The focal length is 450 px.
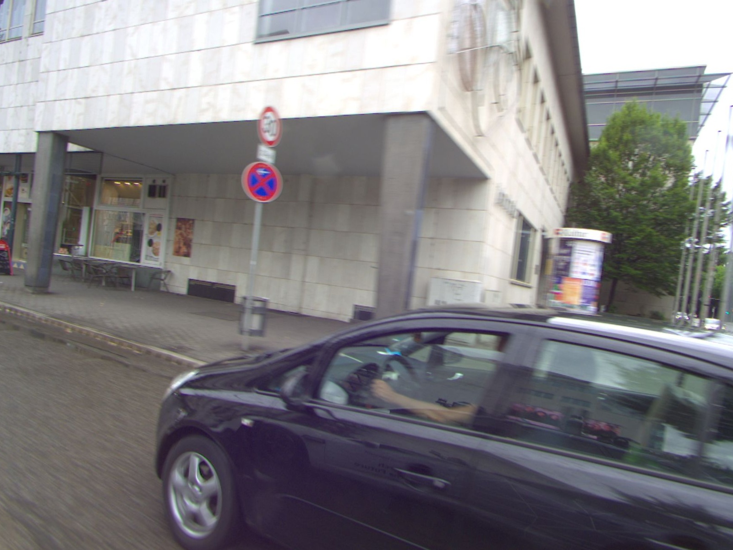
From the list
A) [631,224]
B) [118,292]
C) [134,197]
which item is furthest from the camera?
[631,224]

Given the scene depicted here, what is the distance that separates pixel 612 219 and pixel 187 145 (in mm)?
24049

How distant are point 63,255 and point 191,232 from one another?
5672mm

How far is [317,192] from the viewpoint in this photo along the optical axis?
12.5 meters

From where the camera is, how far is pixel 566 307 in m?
10.4

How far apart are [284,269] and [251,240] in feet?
4.88

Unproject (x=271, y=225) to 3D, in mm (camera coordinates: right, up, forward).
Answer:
(-2697, 1373, 13257)

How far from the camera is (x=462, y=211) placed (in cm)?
1057

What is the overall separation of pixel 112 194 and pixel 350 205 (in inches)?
427

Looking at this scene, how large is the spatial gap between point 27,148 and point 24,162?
284 cm

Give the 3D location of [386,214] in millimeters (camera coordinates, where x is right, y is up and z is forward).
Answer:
(329, 895, 7023)

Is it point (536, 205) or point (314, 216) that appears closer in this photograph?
point (314, 216)

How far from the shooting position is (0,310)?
9.84 meters

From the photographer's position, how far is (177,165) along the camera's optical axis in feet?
44.7

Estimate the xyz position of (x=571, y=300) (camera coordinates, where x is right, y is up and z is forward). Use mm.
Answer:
(4817, -568, 10348)

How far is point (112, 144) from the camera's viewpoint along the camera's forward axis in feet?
39.2

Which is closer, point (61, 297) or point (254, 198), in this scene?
point (254, 198)

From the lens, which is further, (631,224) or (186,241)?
(631,224)

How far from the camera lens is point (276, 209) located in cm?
1321

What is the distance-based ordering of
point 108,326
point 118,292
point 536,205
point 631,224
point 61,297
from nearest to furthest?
point 108,326 < point 61,297 < point 118,292 < point 536,205 < point 631,224

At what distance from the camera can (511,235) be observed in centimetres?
1283

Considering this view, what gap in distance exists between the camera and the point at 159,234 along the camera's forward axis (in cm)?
1548

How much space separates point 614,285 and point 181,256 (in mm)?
24578
